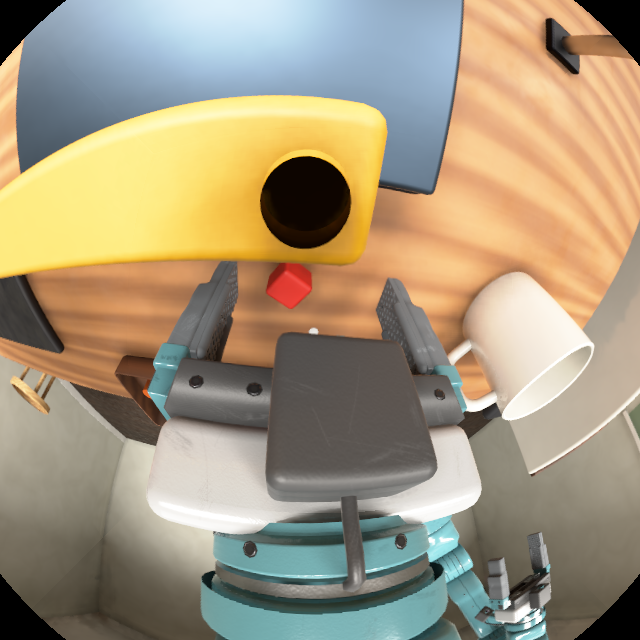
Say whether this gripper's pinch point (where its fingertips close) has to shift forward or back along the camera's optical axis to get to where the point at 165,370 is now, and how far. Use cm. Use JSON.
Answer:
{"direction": "back", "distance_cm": 8.1}

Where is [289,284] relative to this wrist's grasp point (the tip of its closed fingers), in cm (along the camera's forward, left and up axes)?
(0.0, 1.4, 0.1)

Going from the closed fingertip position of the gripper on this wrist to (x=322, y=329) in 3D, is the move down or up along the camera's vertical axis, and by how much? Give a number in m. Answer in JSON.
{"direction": "down", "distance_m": 0.031}

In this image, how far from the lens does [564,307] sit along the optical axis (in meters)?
0.213

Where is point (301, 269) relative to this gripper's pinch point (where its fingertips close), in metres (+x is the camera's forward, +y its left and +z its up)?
(0.010, 0.007, 0.012)

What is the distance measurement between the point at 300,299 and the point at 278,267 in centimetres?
2.8

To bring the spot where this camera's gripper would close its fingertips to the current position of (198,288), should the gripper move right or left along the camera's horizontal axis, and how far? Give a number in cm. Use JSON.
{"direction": "left", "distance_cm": 5.5}

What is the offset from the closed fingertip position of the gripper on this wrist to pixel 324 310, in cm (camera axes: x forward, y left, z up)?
(4.6, -0.9, -1.4)

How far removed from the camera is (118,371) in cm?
21.1

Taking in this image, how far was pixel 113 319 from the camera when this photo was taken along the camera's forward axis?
7.75 inches

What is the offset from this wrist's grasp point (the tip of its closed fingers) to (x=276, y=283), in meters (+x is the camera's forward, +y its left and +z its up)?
(-0.001, 0.023, 0.001)

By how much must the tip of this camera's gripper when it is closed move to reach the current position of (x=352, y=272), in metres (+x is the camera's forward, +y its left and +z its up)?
(0.023, -0.030, 0.013)

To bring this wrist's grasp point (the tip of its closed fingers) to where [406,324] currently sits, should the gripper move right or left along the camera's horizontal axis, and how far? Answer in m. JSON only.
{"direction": "right", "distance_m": 0.049}

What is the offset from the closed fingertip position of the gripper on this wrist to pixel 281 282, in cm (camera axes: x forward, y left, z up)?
(-0.1, 1.9, 0.2)

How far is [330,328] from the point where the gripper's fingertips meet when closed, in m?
0.069

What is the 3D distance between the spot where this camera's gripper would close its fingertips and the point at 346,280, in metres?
0.039

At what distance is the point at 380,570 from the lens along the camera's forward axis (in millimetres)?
31

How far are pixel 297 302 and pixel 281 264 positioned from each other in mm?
28

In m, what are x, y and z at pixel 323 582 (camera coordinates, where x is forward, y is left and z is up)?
(0.028, -0.001, -0.050)

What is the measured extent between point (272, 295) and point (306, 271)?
0.098ft
